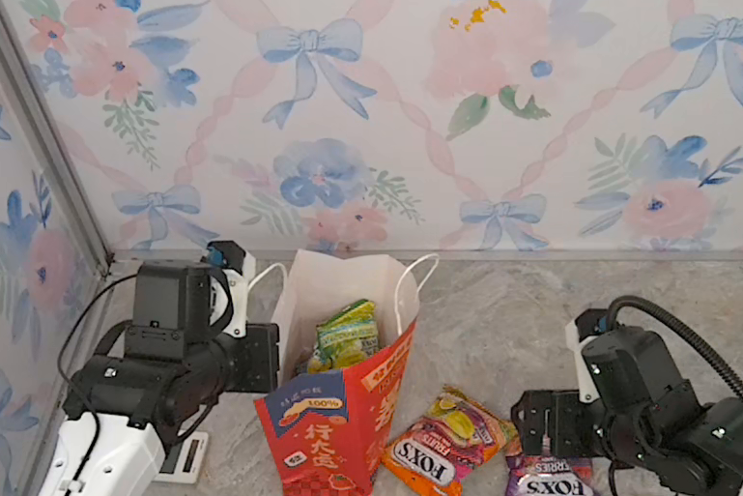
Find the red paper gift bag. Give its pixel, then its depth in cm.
(347, 319), 90.9 cm
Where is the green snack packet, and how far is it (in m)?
(349, 336), 0.916 m
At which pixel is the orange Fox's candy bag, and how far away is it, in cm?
(433, 454), 94.9 cm
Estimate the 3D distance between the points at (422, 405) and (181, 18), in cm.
61.8
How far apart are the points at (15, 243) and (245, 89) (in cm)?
39.2
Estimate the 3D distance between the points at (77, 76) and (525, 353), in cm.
75.8
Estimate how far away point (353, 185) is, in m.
1.160
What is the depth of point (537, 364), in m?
1.090
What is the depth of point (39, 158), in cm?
106.6
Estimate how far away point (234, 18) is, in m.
0.956
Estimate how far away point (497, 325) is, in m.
1.153
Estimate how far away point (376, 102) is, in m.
1.050
